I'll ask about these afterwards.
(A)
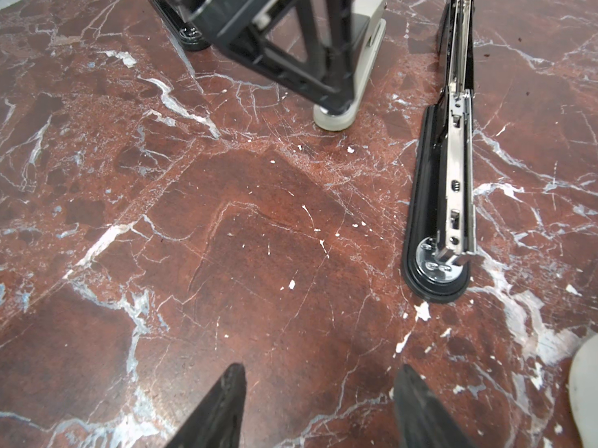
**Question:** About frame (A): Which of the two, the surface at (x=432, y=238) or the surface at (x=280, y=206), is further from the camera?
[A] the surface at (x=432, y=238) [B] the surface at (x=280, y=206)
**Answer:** [B]

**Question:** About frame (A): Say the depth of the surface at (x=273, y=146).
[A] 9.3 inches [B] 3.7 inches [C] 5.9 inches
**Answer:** [A]

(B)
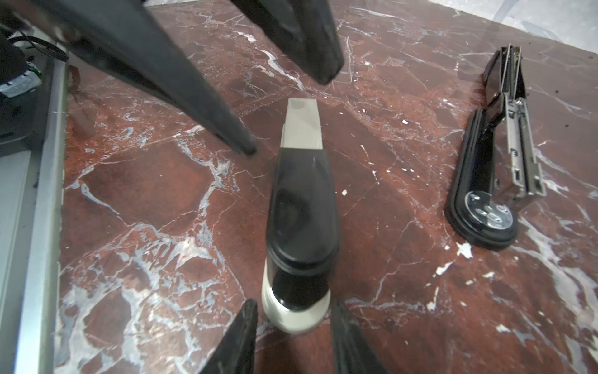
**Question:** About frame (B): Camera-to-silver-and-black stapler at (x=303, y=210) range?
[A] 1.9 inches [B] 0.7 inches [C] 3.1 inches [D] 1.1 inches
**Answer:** [C]

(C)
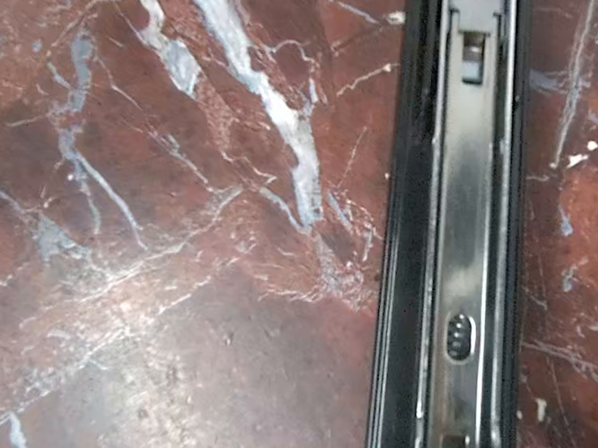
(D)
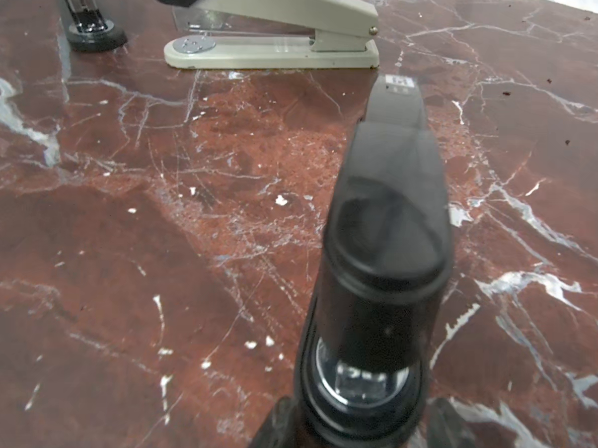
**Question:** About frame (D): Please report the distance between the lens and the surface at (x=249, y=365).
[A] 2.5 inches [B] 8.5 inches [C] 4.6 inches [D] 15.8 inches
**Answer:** [C]

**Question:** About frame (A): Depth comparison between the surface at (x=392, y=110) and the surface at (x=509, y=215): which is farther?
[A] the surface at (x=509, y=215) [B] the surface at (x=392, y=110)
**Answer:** [B]

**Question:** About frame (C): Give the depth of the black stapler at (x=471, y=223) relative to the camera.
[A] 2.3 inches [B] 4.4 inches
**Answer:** [B]

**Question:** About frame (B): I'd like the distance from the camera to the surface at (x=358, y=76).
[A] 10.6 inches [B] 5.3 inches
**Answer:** [A]

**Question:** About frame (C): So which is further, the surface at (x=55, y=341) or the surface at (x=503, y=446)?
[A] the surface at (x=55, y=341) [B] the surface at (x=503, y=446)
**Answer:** [A]

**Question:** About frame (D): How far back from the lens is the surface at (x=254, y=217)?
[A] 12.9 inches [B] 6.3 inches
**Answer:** [B]

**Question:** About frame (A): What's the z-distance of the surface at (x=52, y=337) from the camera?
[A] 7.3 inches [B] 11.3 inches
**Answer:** [A]

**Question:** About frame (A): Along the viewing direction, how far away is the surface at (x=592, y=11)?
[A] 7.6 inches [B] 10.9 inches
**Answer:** [B]

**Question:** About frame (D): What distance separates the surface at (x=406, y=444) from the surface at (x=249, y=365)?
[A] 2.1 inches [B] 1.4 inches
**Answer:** [A]

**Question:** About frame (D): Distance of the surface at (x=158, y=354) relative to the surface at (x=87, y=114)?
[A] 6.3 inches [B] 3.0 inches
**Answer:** [A]

